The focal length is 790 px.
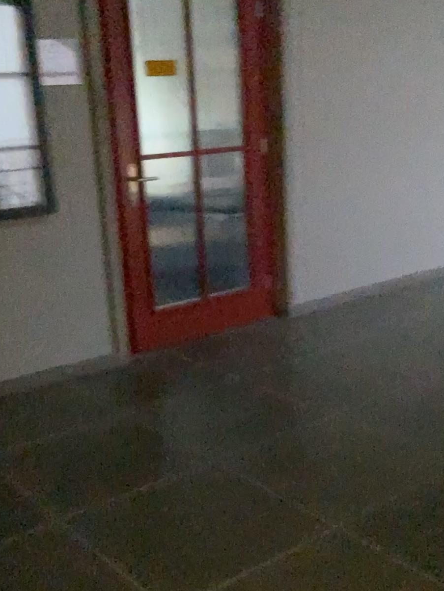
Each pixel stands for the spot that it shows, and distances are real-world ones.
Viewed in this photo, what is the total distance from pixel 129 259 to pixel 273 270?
1.01 m

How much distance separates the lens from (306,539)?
255 centimetres

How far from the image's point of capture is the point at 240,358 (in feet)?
14.2

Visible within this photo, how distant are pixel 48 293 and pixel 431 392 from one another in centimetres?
201

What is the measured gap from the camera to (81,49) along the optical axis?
4.01 m

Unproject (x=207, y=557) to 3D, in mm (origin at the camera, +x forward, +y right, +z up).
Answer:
(2477, -48, -834)

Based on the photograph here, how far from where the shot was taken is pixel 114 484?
3.00 metres

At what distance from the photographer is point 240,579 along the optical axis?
2352 millimetres

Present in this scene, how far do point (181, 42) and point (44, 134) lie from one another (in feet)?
3.36

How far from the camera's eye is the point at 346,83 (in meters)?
4.99

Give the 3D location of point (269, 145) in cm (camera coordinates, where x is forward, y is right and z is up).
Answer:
(497, 30, 94)

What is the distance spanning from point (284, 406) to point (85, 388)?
1045 millimetres

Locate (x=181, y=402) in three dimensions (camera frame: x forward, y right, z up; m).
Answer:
(3.77, -0.20, -0.52)

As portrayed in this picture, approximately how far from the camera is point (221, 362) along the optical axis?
430cm

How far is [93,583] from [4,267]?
2019 millimetres

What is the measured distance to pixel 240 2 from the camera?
4731 millimetres

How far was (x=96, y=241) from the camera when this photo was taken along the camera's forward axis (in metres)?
4.27
